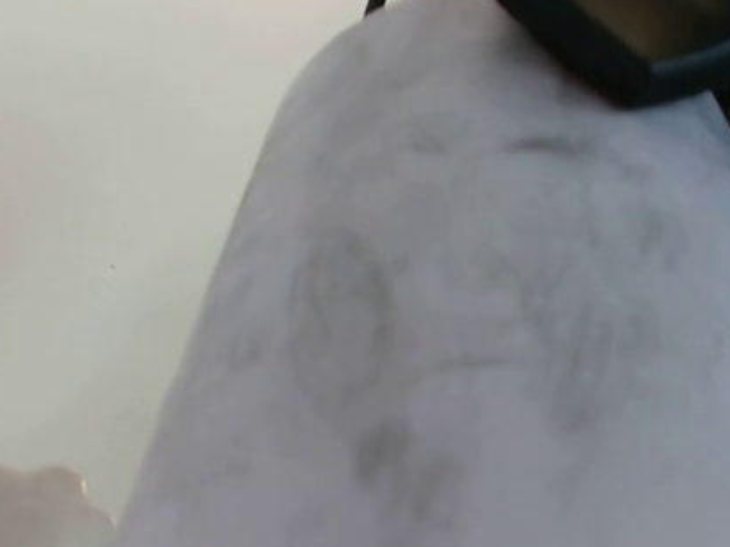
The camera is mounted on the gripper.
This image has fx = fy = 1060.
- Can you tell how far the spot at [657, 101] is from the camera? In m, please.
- 0.120 m.
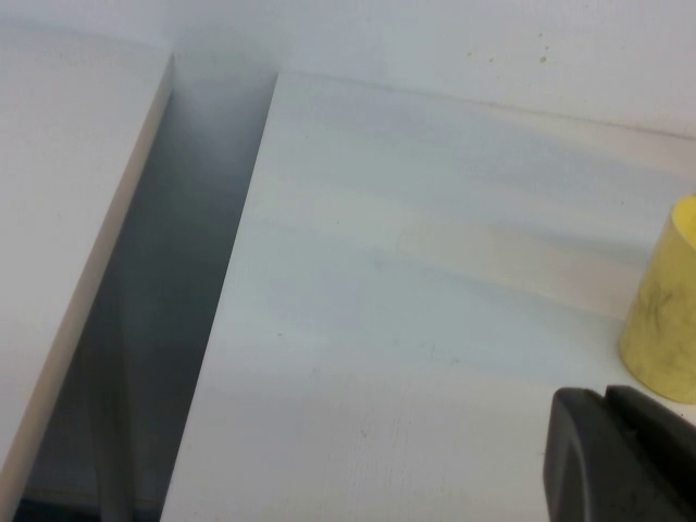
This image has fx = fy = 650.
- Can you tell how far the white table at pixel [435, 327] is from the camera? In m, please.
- 0.369 m.
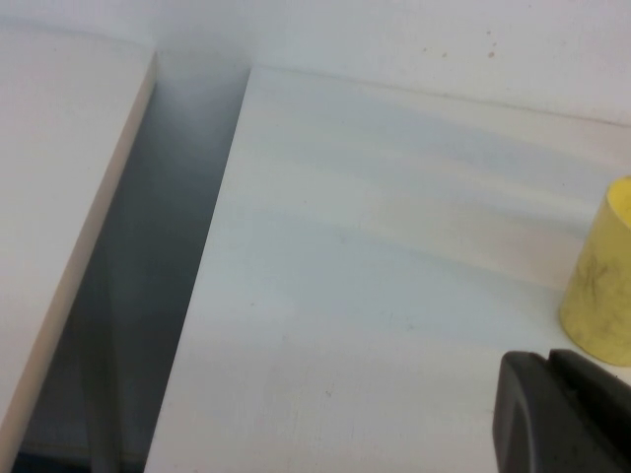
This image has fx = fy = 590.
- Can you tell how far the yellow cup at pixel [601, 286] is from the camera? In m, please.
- 0.322 m.
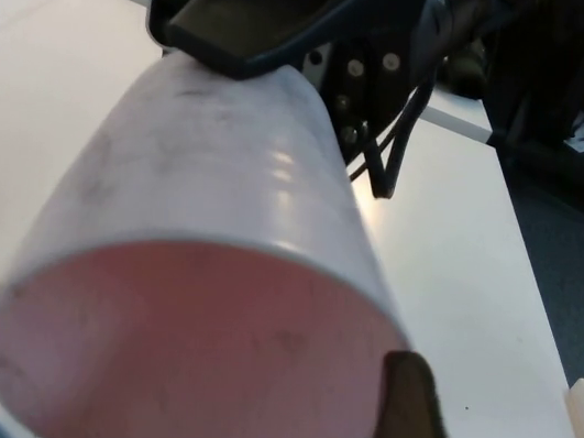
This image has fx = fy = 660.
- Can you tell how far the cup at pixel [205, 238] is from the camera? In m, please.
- 0.117 m.
